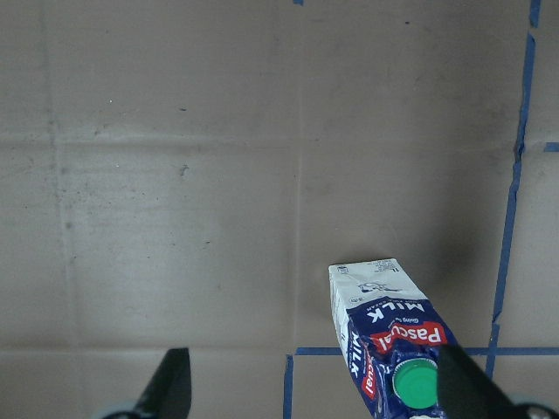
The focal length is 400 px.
Camera-to-point at (247, 118) range? 41.4 centimeters
How far away from the viewer does the point at (250, 286) sit? 44.9 centimeters
What's the camera's distance to the point at (541, 224)? 44.3 centimeters
In this picture, how far from the camera is the point at (462, 97)? 41.5 centimeters
Can you tell how far the point at (94, 378) is from the camera? 46.6 centimeters
From where this photo was taken, how far away is the point at (334, 88)? 41.0 centimeters
Now find how far the point at (247, 118) is from the point at (250, 286). 18.3 centimeters
Tell me the distance between the camera and the point at (445, 39). 40.3 centimeters
